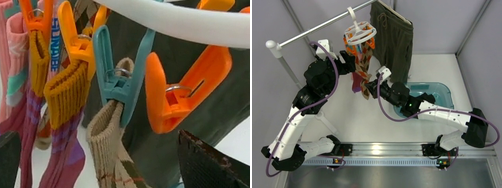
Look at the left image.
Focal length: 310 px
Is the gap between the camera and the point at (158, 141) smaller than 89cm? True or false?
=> True.
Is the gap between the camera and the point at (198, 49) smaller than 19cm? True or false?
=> False.
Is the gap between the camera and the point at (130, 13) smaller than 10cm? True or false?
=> False.
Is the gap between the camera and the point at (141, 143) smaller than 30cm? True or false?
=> False.
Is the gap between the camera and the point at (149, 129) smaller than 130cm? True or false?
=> True.
